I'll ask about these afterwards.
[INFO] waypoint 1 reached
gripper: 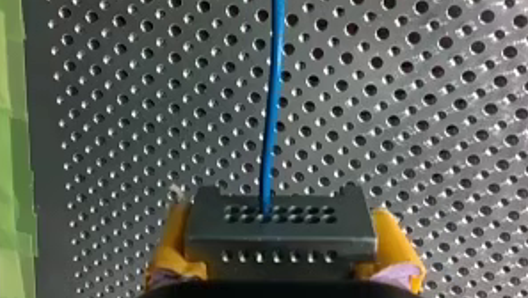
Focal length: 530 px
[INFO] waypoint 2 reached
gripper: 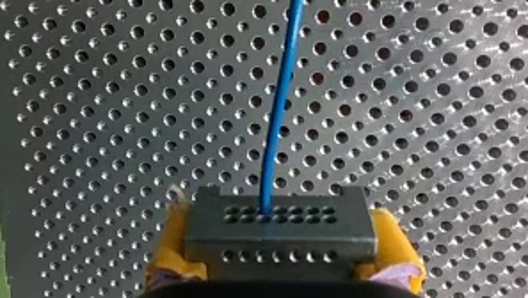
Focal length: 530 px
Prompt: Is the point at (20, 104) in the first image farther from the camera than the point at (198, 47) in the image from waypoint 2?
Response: yes

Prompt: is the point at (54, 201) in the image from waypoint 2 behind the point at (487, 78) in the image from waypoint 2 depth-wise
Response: yes

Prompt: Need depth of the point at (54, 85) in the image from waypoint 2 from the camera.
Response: around 37.9 cm

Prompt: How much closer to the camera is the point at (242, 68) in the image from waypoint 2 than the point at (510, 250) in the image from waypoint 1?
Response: 5.8 cm

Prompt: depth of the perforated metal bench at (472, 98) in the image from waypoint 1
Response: around 35.8 cm

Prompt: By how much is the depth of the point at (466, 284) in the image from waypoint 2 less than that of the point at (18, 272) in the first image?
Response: 12.3 cm

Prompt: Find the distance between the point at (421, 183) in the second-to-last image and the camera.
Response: around 39.6 cm

